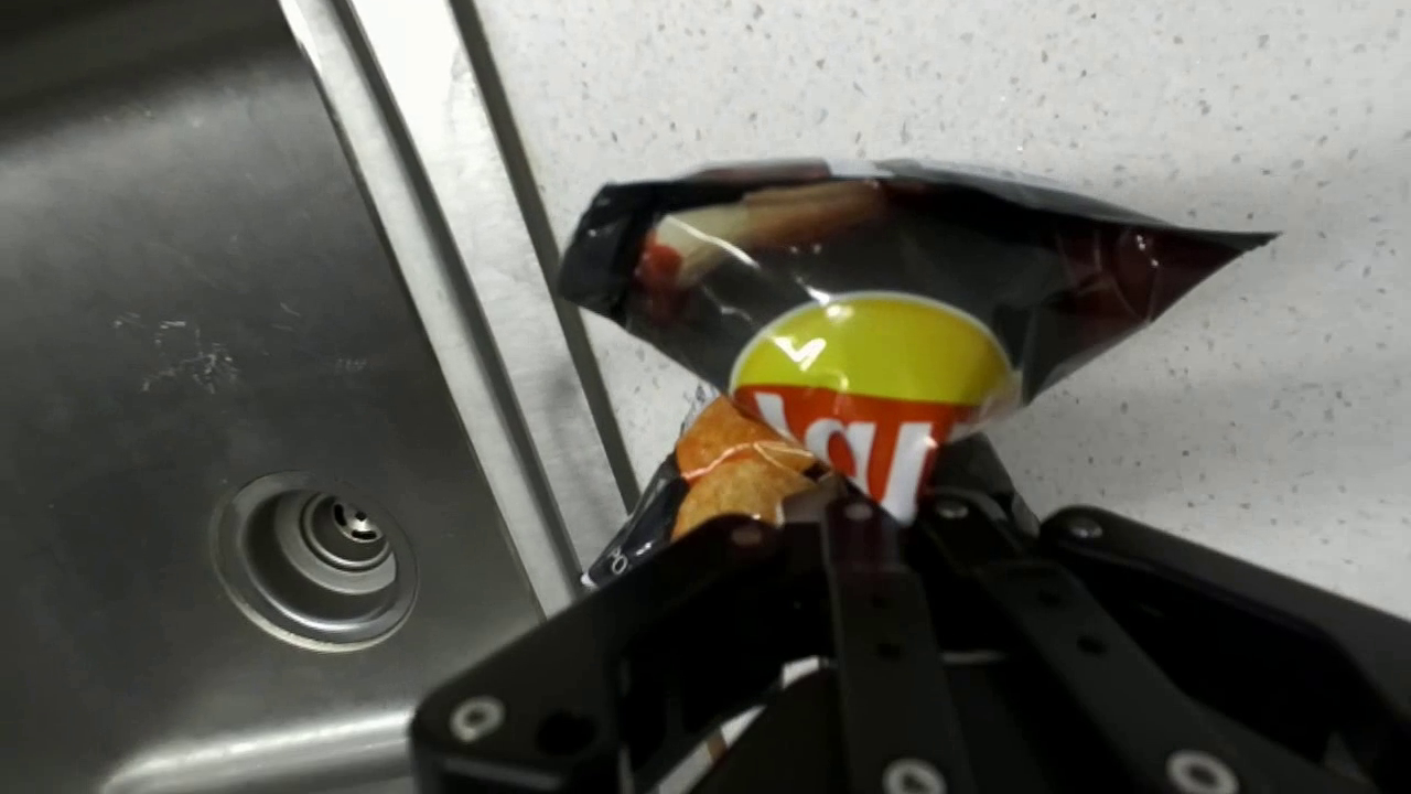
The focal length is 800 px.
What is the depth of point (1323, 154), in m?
0.22
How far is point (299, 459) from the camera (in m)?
0.43
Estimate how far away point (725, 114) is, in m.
0.23
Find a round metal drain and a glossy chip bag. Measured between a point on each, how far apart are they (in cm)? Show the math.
Round metal drain: at (315, 566), depth ≈ 47.7 cm
Glossy chip bag: at (879, 296), depth ≈ 12.5 cm
Gap across the image ≈ 28.7 cm
Depth gap = 47.7 - 12.5 = 35.2 cm
Straight-line distance = sqrt(gap across the image^2 + depth gap^2) = sqrt(28.7^2 + 35.2^2) = 45.4 cm
